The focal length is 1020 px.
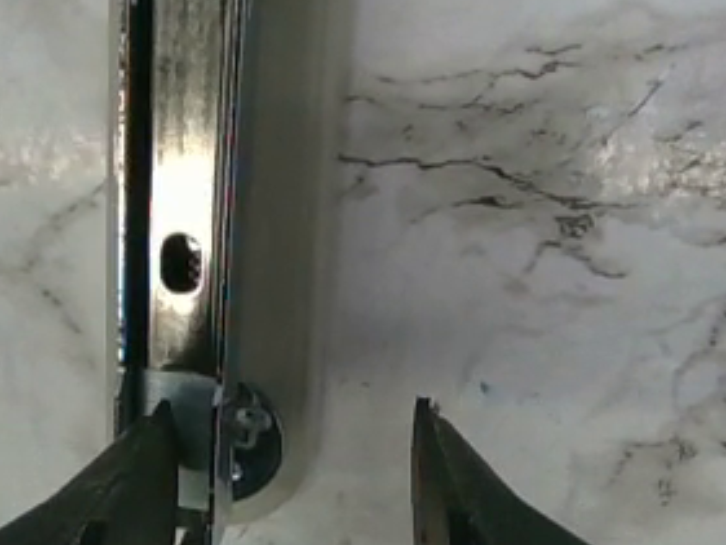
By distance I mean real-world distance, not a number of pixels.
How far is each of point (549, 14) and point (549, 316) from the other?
0.049 metres

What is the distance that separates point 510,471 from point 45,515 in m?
0.098

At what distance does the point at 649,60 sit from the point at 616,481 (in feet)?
0.244

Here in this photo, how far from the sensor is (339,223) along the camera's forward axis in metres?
0.166

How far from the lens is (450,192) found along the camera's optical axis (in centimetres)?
16.2

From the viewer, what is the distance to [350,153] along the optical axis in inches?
6.33

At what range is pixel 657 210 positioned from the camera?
0.523ft

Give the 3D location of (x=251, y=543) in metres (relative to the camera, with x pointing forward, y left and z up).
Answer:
(0.194, 0.022, -0.052)

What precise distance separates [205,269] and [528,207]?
2.04 inches

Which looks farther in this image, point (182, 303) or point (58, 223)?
point (58, 223)

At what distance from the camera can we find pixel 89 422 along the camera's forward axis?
186 millimetres

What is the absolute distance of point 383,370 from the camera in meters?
0.176

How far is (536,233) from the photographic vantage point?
0.163 metres

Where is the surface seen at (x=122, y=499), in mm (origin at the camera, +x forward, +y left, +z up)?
(110, 26, -25)

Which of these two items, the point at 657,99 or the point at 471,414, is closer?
the point at 657,99

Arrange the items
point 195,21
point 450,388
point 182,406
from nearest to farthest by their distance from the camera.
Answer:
1. point 195,21
2. point 182,406
3. point 450,388

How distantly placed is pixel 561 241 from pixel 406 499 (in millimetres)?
57

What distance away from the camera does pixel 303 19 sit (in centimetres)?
15.3

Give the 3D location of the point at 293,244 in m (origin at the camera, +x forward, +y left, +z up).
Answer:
(0.168, 0.012, 0.005)

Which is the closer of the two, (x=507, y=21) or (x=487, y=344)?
(x=507, y=21)

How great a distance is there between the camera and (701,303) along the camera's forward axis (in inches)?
6.50

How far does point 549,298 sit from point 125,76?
0.076m

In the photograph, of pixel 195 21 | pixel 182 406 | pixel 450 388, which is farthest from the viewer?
pixel 450 388
